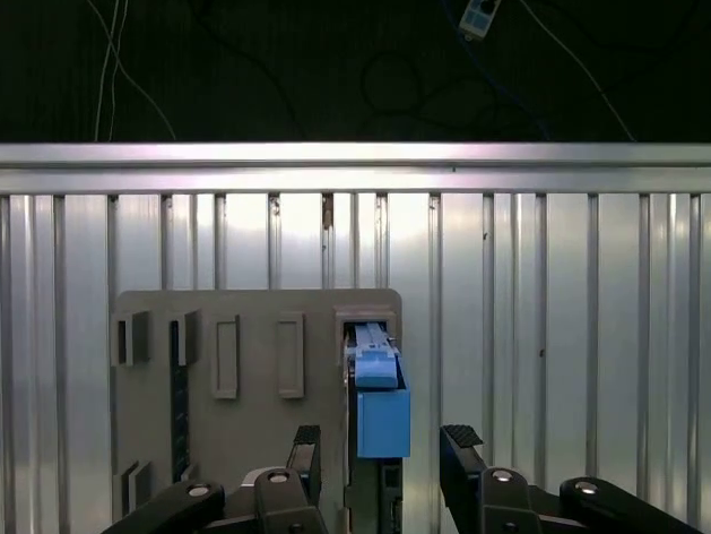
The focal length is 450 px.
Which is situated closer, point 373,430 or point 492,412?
point 373,430

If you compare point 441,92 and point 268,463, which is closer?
point 268,463

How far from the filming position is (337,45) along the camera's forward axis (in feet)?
3.782

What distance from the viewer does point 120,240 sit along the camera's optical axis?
1.085 feet

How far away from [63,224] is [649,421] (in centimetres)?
46.5

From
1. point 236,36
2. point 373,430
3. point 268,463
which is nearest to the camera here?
point 373,430

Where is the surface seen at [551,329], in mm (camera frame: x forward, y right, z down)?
(336, 147, 47)

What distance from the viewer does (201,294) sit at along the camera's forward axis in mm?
323

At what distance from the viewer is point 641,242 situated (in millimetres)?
339

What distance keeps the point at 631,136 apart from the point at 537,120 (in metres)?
0.253

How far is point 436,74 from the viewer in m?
1.157

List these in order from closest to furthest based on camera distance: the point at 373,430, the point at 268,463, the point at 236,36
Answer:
the point at 373,430 → the point at 268,463 → the point at 236,36

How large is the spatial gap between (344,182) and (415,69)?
950 mm

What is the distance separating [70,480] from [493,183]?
386mm

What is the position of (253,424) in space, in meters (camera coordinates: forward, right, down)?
(0.322, -0.074, 0.114)

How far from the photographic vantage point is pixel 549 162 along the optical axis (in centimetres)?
33.5

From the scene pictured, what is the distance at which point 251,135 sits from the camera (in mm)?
1159

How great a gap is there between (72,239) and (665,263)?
445mm

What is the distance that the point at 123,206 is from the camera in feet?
1.083

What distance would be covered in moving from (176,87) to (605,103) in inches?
43.90

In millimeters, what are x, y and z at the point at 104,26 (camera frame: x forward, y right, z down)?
(1154, -651, -623)

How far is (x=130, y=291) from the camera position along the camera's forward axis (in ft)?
1.061
